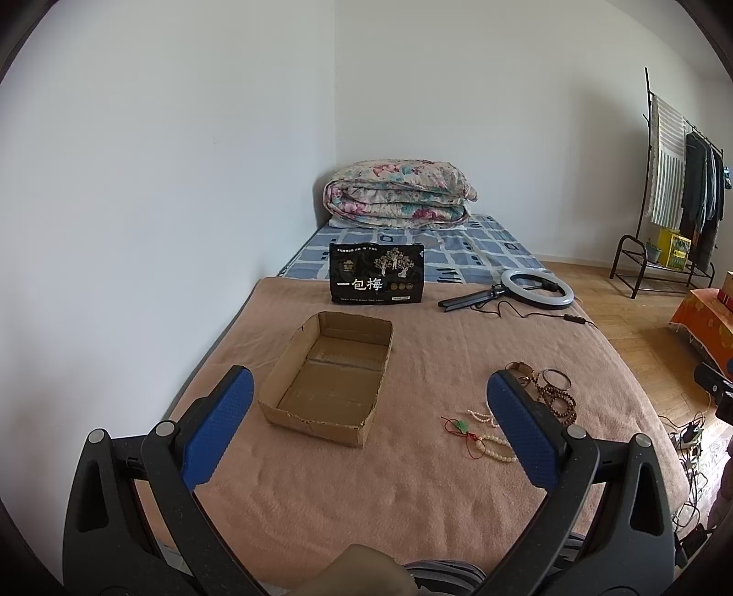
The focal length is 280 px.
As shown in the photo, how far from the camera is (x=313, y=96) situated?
42.87 inches

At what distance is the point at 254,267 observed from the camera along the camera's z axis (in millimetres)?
770

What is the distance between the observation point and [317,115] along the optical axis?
118.3cm

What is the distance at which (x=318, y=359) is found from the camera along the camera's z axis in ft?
1.734

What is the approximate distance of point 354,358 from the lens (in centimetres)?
53.4

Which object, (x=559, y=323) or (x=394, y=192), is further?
(x=394, y=192)

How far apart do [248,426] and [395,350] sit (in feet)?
1.038

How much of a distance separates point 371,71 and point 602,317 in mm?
1965

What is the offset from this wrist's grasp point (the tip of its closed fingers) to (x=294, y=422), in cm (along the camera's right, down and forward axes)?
(-10.3, 15.4, 22.8)

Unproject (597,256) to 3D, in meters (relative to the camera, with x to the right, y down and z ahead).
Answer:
(1.853, -0.261, 1.711)

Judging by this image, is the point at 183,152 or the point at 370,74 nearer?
the point at 183,152

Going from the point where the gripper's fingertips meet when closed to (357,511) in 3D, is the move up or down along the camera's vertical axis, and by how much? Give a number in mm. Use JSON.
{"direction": "down", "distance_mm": 246}

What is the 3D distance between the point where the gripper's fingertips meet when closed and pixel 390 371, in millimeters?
400

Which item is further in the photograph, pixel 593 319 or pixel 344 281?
pixel 593 319

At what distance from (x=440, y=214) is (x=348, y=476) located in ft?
4.009

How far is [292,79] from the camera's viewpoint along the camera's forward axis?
0.835m

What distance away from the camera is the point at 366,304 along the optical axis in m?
0.714

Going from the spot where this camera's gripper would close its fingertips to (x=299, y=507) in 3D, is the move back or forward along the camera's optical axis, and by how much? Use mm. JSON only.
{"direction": "forward", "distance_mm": 146}

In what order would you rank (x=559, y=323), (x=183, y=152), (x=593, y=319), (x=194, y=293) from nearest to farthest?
(x=183, y=152) → (x=194, y=293) → (x=559, y=323) → (x=593, y=319)

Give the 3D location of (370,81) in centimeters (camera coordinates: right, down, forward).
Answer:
(1.5, -127.0, 139.3)

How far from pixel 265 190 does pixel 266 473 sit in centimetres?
75.7

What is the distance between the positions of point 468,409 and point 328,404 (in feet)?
0.762

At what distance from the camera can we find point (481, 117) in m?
1.425

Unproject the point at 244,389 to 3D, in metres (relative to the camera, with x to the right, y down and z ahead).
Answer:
(-0.050, 0.041, 0.102)

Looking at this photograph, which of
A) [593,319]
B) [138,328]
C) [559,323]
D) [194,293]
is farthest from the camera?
[593,319]

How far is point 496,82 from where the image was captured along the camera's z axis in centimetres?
129.3

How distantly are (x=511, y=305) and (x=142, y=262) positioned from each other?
82.7 centimetres
